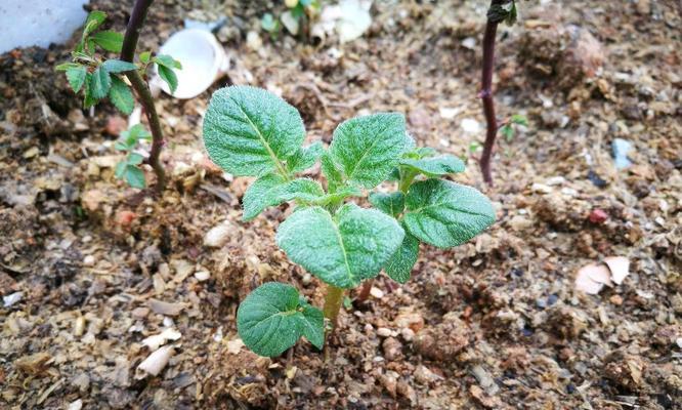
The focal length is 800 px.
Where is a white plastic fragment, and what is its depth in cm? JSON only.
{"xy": [194, 62], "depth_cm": 47.1}
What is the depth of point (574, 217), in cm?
41.9
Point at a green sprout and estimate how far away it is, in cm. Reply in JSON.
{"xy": [328, 207], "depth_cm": 32.5}
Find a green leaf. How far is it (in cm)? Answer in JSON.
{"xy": [340, 242], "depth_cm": 29.2}
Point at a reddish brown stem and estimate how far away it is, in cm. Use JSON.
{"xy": [487, 99], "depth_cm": 42.0}
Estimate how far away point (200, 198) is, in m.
0.425
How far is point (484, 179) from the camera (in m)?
0.451
